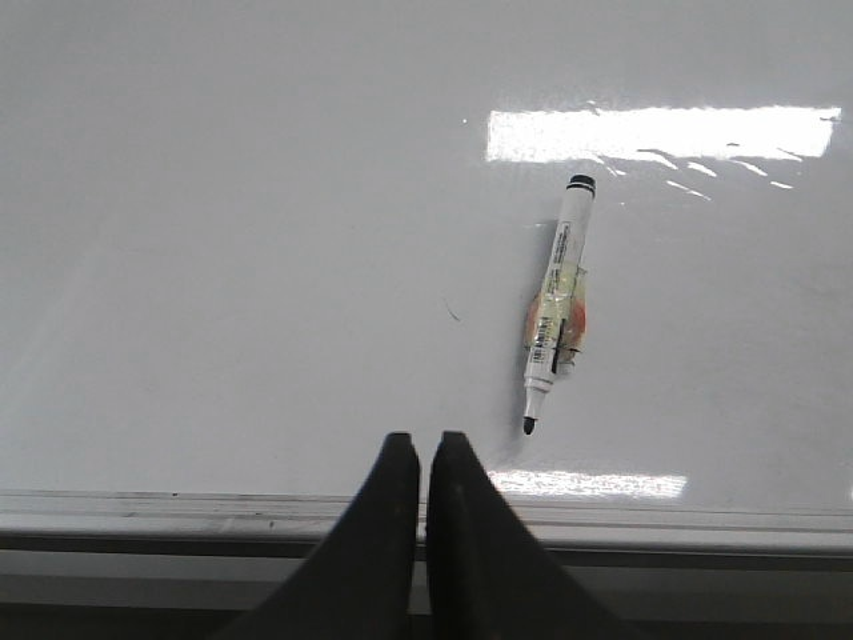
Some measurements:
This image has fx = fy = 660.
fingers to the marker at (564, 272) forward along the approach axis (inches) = 8.5
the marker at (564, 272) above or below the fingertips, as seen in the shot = above
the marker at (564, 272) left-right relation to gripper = right
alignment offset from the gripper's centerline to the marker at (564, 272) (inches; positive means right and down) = 2.9, 1.4
